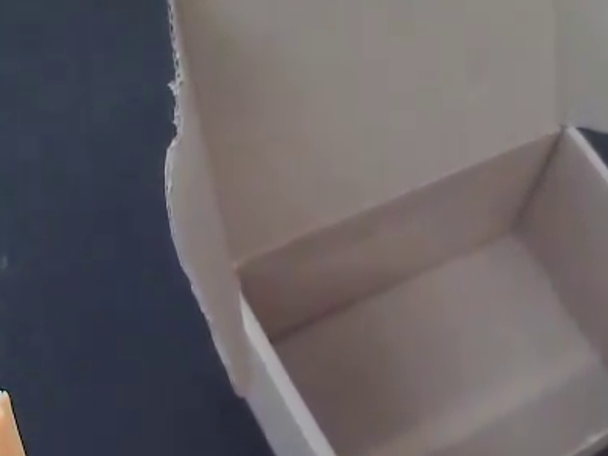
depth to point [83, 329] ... 15.9 in.
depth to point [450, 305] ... 16.6 in.
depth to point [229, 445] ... 15.0 in.
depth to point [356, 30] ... 11.5 in.
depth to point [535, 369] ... 16.0 in.
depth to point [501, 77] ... 13.2 in.
